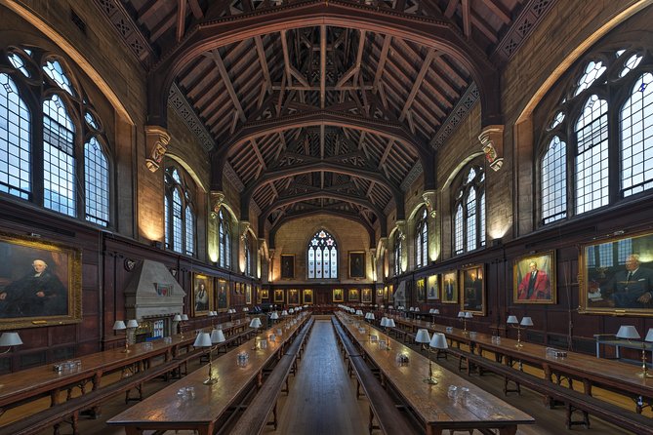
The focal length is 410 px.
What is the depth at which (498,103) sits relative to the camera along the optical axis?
1259 centimetres

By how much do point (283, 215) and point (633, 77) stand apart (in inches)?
1245

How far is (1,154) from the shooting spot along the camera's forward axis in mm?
7297

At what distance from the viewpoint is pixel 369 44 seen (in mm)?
17438

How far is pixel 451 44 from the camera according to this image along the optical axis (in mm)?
12445

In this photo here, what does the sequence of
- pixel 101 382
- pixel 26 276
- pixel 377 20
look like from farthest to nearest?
pixel 377 20, pixel 101 382, pixel 26 276

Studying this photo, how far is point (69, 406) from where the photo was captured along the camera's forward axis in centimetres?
533

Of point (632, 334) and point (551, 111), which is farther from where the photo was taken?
point (551, 111)

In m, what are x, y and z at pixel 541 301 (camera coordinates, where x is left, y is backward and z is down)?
(-5.24, -10.11, 2.06)

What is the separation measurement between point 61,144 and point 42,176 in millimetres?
1108

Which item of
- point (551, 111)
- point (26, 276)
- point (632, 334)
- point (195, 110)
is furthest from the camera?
point (195, 110)

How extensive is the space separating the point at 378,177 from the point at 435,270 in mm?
8490

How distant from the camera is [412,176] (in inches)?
934

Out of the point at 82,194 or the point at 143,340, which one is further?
the point at 143,340

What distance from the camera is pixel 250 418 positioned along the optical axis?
4906mm

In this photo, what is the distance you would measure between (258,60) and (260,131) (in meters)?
3.23

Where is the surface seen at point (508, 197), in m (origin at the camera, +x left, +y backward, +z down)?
(-5.34, -12.20, -0.59)

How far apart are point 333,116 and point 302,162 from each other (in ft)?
24.7

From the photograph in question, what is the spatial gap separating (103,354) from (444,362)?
8.30 meters

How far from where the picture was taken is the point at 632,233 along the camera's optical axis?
719cm

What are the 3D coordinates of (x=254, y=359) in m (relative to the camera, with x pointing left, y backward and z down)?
(1.26, -7.25, 2.48)

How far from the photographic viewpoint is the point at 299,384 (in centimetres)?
902

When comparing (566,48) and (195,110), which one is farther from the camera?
(195,110)
